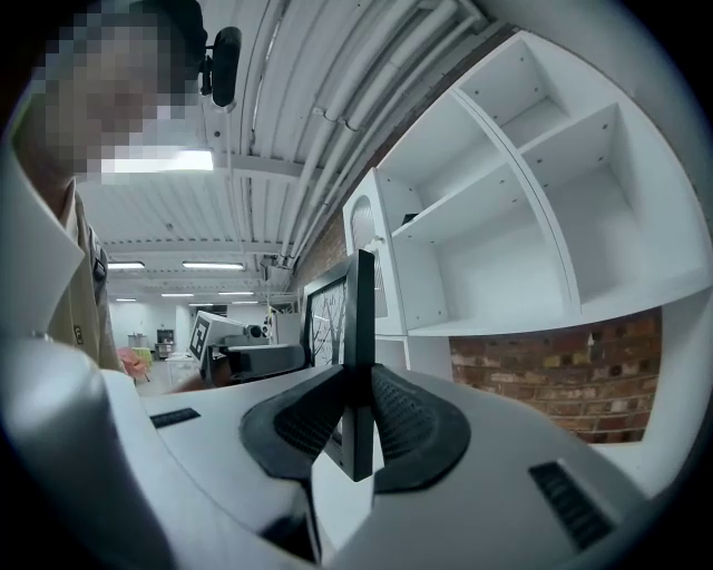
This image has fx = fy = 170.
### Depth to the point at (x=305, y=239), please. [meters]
It's roughly 2.394 meters from the lens.

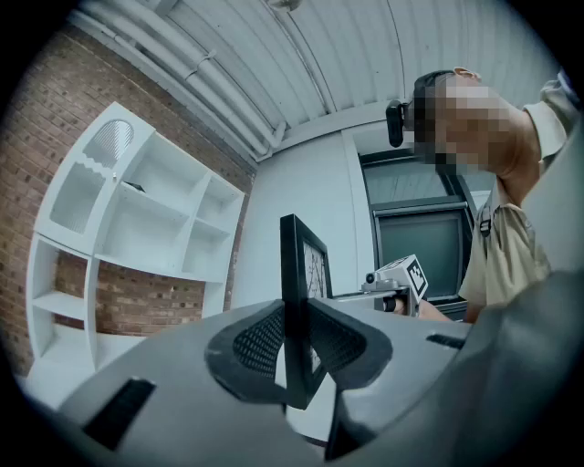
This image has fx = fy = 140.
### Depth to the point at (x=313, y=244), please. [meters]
It's roughly 0.140 meters from the lens.

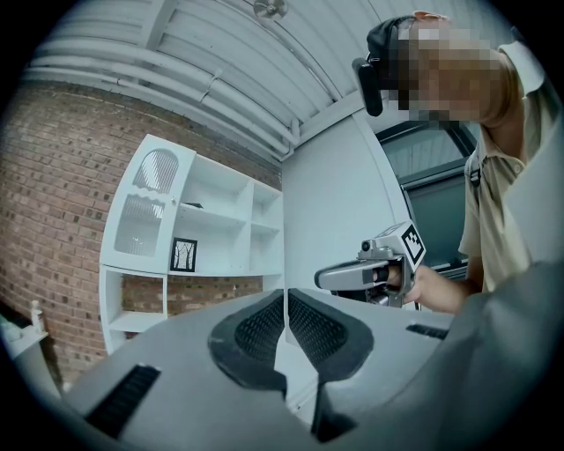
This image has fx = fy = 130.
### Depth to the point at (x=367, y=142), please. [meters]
It's roughly 0.929 meters from the lens.

